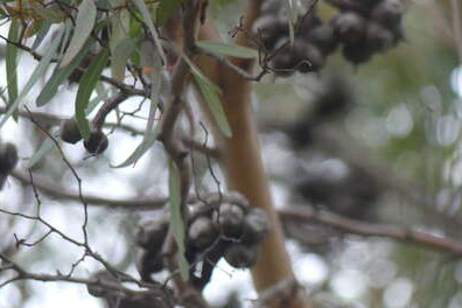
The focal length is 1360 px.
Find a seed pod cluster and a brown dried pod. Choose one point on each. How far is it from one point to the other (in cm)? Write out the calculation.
Seed pod cluster: pixel (207, 237), depth ≈ 79.3 cm
Brown dried pod: pixel (256, 225), depth ≈ 81.2 cm
Difference across the image ≈ 3.0 cm
Depth difference = 81.2 - 79.3 = 1.9 cm
Total distance = sqrt(difference across the image^2 + depth difference^2) = sqrt(3.0^2 + 1.9^2) = 3.6 cm
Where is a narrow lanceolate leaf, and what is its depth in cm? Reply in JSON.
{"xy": [177, 219], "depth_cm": 74.4}
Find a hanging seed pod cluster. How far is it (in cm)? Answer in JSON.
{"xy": [345, 29], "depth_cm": 96.3}
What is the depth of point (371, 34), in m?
0.964
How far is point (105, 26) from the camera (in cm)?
69.7
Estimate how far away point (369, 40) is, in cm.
96.5
